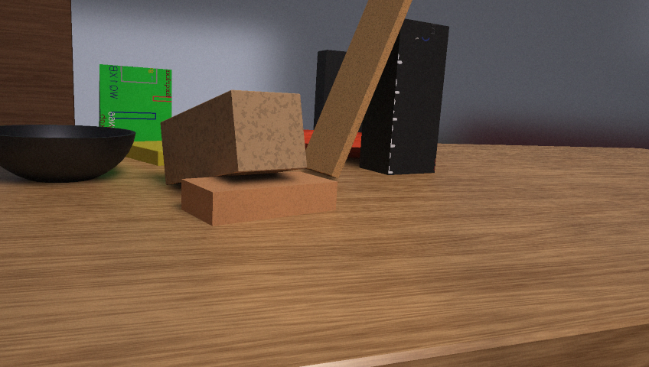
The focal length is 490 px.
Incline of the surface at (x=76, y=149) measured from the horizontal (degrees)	70
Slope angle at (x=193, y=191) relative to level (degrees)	90
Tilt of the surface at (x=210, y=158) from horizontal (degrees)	90
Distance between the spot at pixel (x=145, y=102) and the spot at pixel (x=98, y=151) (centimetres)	29
